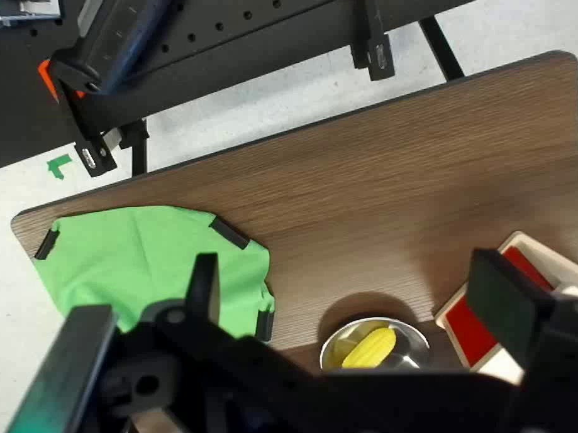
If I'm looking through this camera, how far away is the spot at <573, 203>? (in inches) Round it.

roughly 20 inches

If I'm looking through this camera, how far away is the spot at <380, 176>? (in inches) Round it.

roughly 20 inches

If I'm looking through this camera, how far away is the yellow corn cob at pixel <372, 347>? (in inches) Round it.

roughly 23 inches

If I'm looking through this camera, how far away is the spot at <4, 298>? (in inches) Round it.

roughly 57 inches

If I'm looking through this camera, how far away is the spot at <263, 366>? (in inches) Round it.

roughly 3 inches

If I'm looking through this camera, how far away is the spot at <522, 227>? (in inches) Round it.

roughly 21 inches

